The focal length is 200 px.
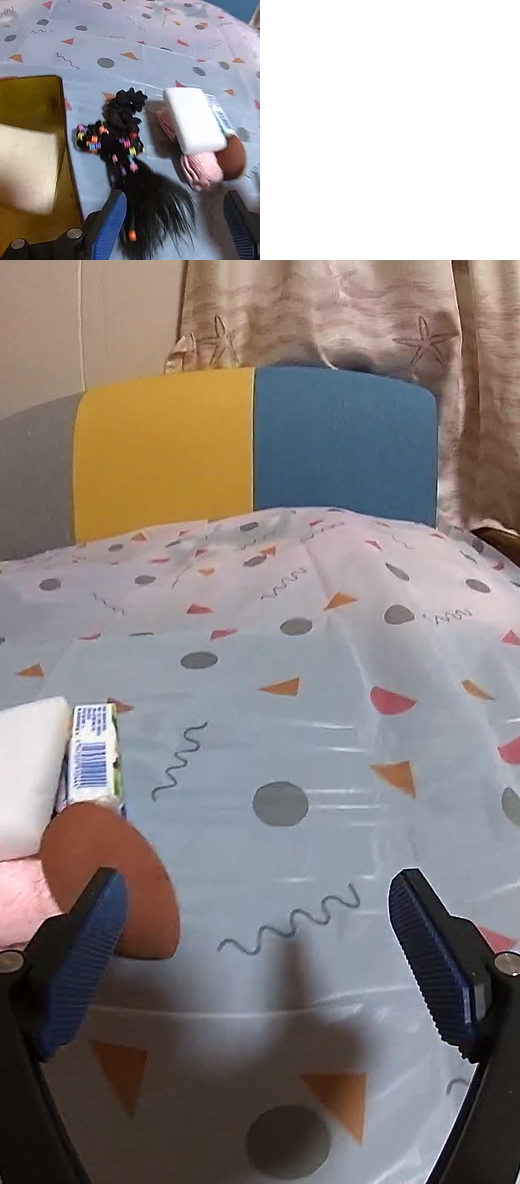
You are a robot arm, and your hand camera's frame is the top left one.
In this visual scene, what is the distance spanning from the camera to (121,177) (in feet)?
0.695

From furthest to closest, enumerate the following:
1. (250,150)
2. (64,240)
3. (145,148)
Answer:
(250,150) → (145,148) → (64,240)

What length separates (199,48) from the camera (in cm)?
47.4

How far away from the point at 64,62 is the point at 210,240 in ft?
1.120

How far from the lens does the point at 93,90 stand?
11.76 inches

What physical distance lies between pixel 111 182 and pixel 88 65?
205mm

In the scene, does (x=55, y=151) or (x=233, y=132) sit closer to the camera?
(x=55, y=151)

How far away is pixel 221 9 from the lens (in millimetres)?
617

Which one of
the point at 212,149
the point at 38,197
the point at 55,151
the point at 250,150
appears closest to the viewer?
the point at 38,197

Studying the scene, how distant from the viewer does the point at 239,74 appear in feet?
1.423

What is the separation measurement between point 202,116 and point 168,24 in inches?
16.66

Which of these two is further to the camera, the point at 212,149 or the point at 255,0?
the point at 255,0

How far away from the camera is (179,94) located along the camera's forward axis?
10.26 inches

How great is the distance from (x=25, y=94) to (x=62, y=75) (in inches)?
3.28

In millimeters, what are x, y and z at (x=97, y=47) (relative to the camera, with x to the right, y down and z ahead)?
(-69, -159, 373)

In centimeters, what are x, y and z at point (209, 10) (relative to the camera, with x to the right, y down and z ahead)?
(26.0, -43.5, 59.8)

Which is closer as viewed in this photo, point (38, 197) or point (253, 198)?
point (38, 197)

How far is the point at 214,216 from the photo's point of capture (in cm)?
22.3

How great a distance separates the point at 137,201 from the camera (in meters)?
0.195

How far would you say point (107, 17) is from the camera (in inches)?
18.57

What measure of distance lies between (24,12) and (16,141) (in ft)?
1.329

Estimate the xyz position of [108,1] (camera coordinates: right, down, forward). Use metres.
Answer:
(-0.083, -0.369, 0.504)

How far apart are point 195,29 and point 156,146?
0.434 m
